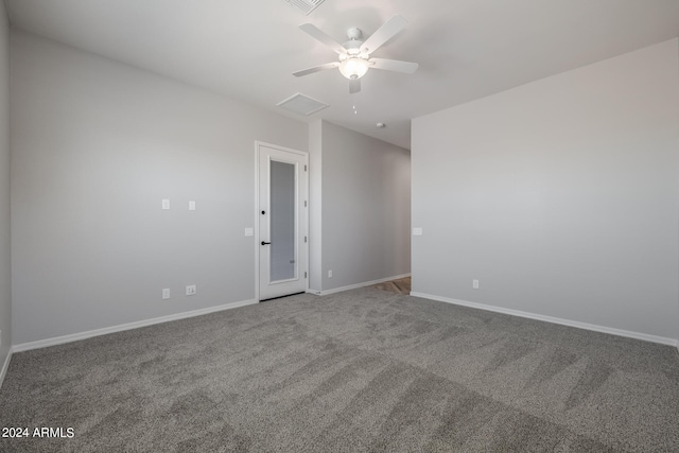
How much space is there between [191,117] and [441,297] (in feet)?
13.9

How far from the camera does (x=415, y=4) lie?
2.33 metres

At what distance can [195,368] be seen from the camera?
2309mm

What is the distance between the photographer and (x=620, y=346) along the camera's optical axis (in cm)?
275

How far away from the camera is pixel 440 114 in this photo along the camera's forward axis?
14.5 ft

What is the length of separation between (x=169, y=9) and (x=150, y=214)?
2.04 meters

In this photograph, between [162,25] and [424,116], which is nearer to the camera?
[162,25]

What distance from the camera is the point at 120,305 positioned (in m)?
3.13

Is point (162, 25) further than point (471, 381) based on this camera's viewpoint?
Yes

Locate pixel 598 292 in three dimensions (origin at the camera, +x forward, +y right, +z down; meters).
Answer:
(3.15, 2.79, 0.71)

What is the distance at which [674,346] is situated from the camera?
2754mm

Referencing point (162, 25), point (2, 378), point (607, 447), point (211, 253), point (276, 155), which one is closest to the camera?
point (607, 447)

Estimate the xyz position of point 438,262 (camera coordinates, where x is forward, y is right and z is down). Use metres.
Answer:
(4.45, 1.51, 0.55)

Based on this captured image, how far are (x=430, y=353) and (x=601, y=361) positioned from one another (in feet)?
4.56

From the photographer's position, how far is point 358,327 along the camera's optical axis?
325cm

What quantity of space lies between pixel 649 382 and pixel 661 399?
10.1 inches

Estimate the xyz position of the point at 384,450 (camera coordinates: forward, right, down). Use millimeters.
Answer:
(1468, 226, 1121)

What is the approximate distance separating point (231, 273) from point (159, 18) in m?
2.87

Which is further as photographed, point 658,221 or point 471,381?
point 658,221

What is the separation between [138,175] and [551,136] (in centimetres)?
475

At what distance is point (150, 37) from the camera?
108 inches

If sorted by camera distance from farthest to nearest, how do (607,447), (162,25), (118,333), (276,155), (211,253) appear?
(276,155)
(211,253)
(118,333)
(162,25)
(607,447)

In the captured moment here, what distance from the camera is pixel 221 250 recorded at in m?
3.94
